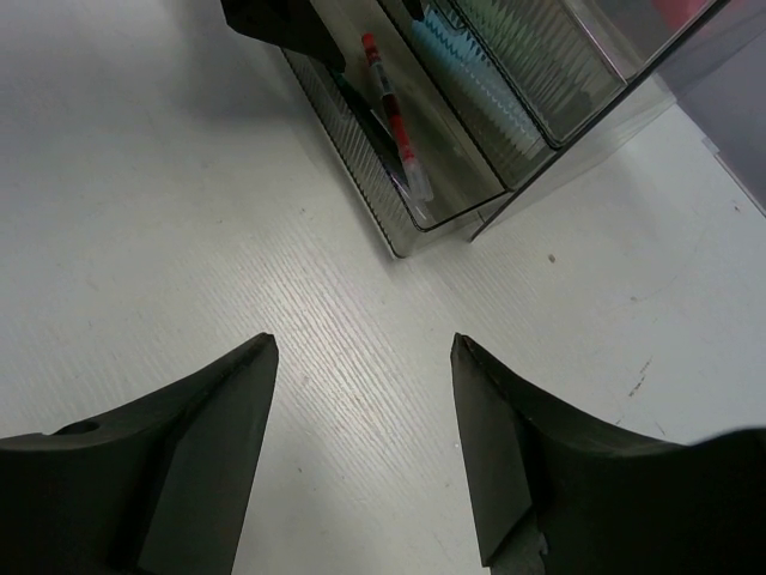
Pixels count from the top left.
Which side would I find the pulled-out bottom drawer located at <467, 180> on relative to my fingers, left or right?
Right.

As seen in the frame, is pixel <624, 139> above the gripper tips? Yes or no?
Yes.

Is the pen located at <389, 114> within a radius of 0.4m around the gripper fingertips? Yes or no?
Yes.

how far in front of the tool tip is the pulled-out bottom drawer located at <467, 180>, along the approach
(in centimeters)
20.7cm.

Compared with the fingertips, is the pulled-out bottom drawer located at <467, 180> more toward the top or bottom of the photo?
Top.

